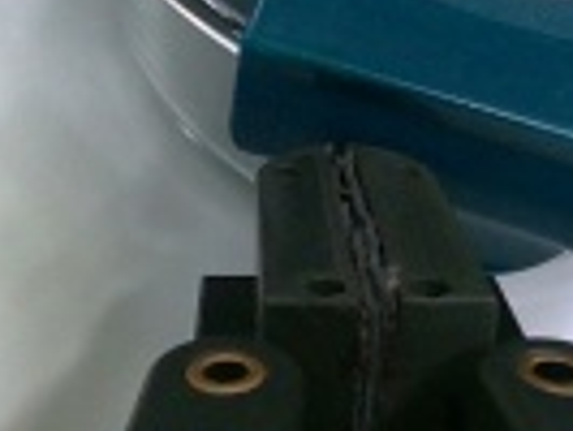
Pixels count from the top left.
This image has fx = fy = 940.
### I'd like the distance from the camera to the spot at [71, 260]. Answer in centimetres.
around 15.5 cm

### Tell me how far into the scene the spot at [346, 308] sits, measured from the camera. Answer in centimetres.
around 7.7 cm

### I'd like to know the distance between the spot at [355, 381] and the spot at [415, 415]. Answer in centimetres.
around 0.6 cm

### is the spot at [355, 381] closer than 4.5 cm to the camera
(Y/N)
N

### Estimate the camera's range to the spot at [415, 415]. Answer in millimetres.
around 80 mm

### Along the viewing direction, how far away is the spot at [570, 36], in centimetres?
around 9.4 cm

